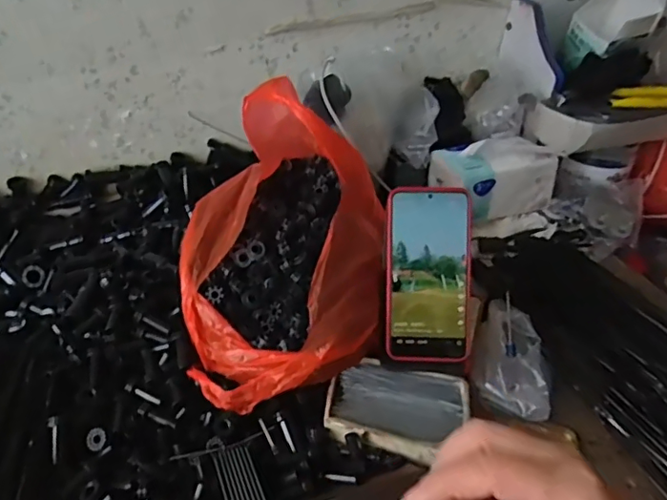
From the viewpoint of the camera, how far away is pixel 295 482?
1.487ft

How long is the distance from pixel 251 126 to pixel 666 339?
487mm

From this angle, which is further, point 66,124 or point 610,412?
point 66,124

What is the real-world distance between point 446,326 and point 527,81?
490mm

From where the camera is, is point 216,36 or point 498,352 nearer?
point 498,352

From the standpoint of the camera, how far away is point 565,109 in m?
0.799

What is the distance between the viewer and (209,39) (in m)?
0.696

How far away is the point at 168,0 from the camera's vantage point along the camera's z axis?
65.0cm

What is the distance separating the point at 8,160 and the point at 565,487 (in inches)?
28.55

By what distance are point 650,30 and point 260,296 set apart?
0.725 m

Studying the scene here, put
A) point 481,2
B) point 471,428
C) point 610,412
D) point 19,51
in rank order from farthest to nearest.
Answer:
point 481,2 > point 19,51 > point 610,412 > point 471,428

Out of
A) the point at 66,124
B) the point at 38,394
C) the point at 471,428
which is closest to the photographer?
the point at 471,428

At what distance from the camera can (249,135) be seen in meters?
0.555

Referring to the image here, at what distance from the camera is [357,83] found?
0.709m

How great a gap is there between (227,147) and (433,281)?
16.34 inches

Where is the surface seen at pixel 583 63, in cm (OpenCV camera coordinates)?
(36.7, -27.7, 84.3)

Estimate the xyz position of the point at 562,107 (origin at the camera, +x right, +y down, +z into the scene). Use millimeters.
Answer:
(319, -202, 798)

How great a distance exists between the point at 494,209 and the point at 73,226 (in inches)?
22.32

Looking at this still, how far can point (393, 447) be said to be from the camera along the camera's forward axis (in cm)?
50.1

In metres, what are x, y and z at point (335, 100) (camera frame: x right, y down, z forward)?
(0.000, -0.188, 0.683)

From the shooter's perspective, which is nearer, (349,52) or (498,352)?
(498,352)

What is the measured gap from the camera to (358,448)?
49.0 centimetres

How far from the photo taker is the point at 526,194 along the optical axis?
29.89 inches
